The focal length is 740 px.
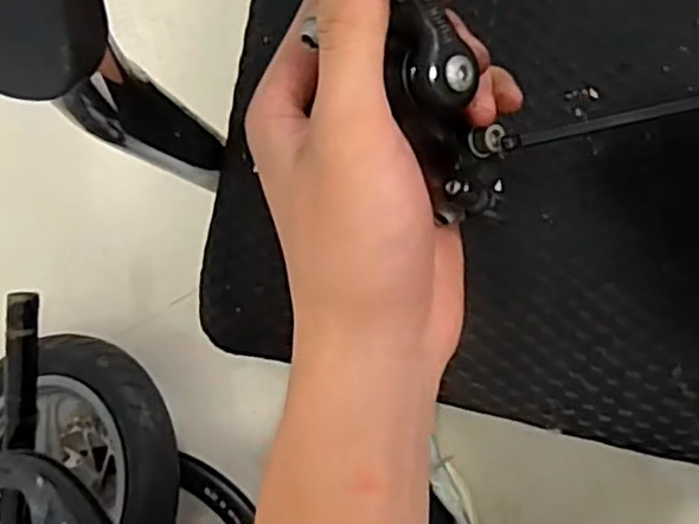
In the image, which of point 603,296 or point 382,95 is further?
point 603,296

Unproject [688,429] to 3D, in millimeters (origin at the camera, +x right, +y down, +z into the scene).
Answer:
(133, 64, 314)

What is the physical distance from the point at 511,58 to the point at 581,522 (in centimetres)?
63.4

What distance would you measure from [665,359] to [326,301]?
0.16 m

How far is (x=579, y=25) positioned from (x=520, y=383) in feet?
0.49

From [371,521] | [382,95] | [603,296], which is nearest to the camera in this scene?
[382,95]

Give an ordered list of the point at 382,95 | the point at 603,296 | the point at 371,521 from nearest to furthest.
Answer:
the point at 382,95 → the point at 371,521 → the point at 603,296

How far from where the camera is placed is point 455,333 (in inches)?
9.81

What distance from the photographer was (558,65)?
303mm

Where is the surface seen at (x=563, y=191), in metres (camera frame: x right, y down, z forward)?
(0.085, -0.030, 0.304)

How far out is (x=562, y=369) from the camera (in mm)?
318

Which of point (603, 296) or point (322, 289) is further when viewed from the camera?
point (603, 296)

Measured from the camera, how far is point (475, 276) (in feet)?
1.04

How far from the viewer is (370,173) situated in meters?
0.20

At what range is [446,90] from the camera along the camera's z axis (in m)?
0.21

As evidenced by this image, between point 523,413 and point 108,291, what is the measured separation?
56.6 centimetres

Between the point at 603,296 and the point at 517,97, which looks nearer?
the point at 517,97

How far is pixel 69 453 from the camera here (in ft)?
2.65

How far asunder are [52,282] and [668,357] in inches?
26.76

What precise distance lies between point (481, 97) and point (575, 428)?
158 millimetres

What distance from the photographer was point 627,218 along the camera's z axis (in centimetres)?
30.5

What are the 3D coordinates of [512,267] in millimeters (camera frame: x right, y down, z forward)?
(66, 0, 313)

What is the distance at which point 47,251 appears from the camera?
809 mm
